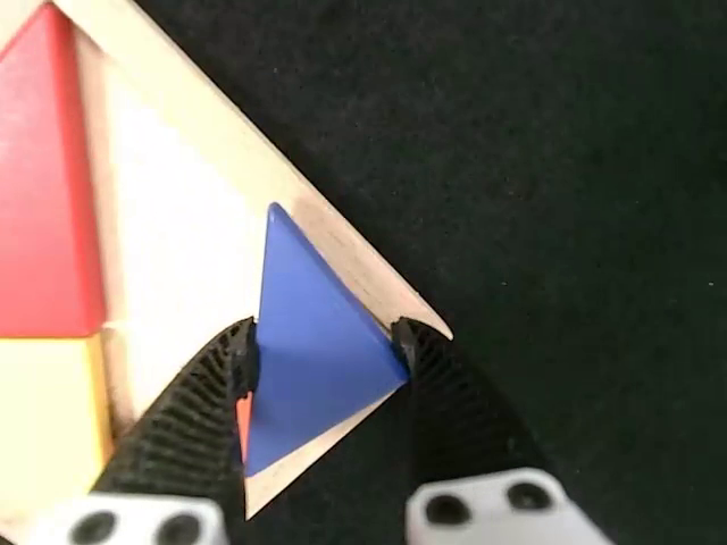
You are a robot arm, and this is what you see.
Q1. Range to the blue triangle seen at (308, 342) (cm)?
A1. 12.3 cm, roughly.

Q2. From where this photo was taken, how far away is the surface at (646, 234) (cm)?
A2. Roughly 13.7 cm.

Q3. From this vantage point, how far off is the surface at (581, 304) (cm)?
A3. Its depth is about 14.2 cm.

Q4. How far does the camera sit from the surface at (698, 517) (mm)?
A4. It's roughly 168 mm from the lens.

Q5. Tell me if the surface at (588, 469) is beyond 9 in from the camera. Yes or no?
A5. no

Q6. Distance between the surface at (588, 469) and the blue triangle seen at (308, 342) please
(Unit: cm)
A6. It comes to 10.0 cm.

